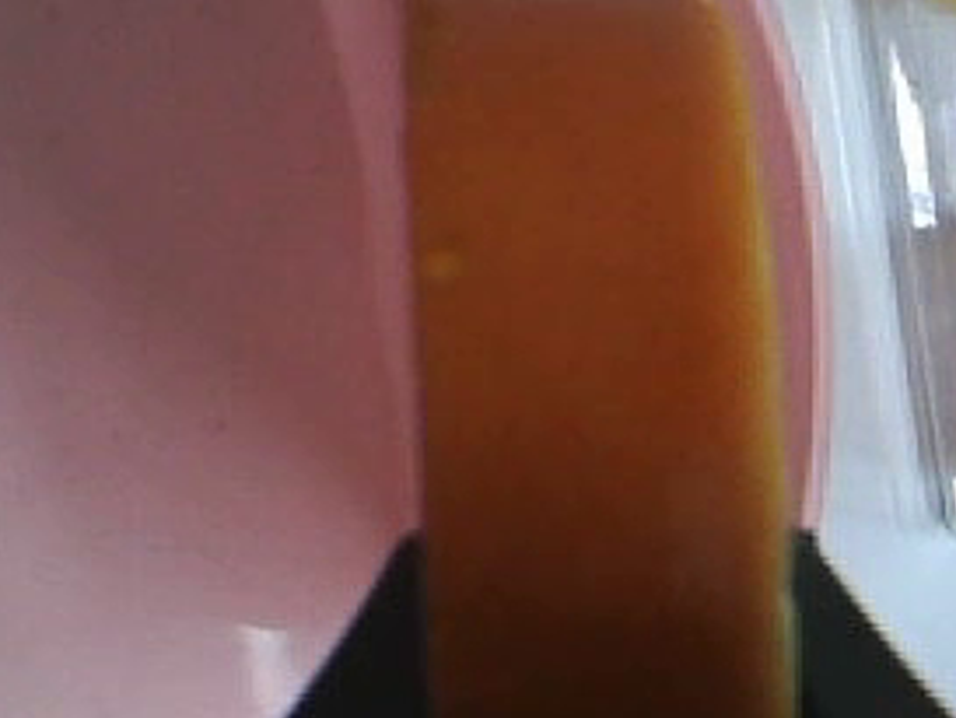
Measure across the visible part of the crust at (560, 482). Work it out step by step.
Physical span ≈ 1.7 cm
Edges: (424, 488), (784, 473)
Apparent span = √((784 - 424)² + (488 - 473)²) = 360 px
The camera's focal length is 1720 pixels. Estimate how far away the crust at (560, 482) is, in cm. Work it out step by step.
Distance from the camera = focal length × physical span / apparent span = 1720 × 1.7 / 360 = 8.1 cm
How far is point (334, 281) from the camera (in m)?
0.21
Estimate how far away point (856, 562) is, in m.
0.29
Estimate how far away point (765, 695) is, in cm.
8.1
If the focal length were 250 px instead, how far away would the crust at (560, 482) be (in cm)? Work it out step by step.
Distance from the camera = focal length × physical span / apparent span = 250 × 1.7 / 360 = 1.2 cm
